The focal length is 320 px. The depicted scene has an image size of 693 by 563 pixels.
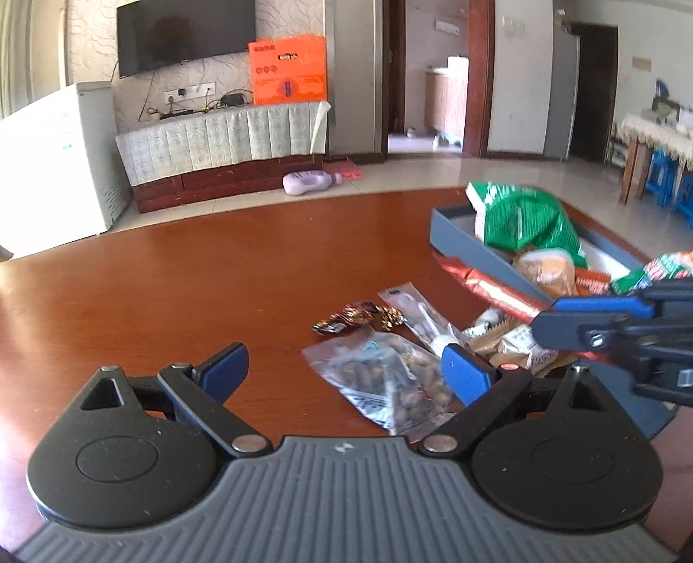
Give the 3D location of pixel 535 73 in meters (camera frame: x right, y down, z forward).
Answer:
(1.835, -1.892, 2.258)

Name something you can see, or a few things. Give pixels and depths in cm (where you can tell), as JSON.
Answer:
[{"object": "brown wooden table", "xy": [173, 295], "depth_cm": 29.5}, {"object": "clear sachet", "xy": [420, 316]}, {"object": "dark candy", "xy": [355, 316], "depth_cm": 24.4}, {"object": "grey tray", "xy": [472, 251], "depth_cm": 28.2}]

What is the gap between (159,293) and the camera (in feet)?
0.97

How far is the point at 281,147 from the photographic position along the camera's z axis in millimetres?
1741

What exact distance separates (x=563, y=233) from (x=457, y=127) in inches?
127.79

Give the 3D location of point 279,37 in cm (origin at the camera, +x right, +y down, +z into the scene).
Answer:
(-43.8, -156.9, 171.5)

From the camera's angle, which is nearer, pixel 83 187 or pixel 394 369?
pixel 394 369

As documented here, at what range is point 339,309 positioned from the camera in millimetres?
277

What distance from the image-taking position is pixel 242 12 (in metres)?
1.49

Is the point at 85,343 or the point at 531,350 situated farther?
the point at 85,343

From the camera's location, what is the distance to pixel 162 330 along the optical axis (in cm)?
25.2

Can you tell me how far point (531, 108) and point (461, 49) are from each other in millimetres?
1400

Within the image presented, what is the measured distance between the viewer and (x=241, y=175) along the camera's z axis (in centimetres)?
179.4

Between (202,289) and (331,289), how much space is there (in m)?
0.13

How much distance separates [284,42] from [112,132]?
1.22 metres

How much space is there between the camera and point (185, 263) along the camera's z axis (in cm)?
34.4

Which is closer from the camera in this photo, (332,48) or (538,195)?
(538,195)

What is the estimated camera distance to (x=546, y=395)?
0.07 metres
